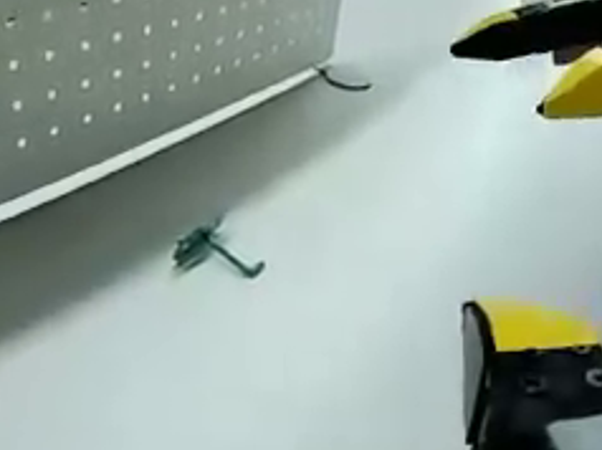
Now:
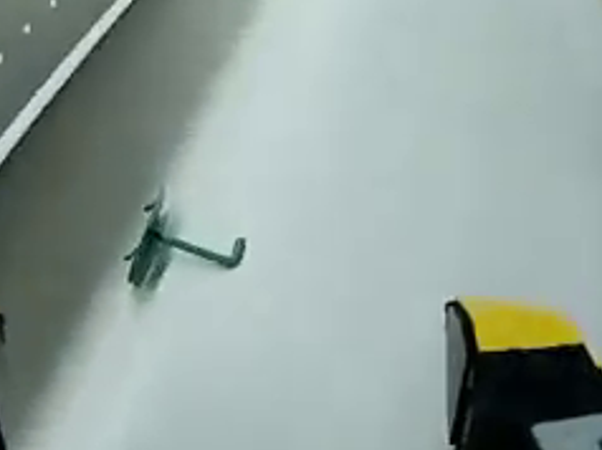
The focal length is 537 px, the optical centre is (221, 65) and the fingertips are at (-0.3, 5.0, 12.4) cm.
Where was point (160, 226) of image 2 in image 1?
[212, 234]
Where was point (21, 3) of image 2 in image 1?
[149, 77]
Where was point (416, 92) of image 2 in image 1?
[442, 214]
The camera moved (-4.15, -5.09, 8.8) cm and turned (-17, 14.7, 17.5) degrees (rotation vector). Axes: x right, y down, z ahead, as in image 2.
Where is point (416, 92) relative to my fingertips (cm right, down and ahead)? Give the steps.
Match in image 1: (442, 214)
Lens distortion: too large to triangulate
Estimated depth ≈ 29.0 cm
Right of the camera ≈ 11.0 cm
Down from the camera ≈ 1.5 cm
From the fingertips = (right, down, depth) - fingertips = (11.0, 1.5, 29.0) - (-0.3, 5.0, 12.4) = (11.3, -3.5, 16.6) cm
Between the fingers? no
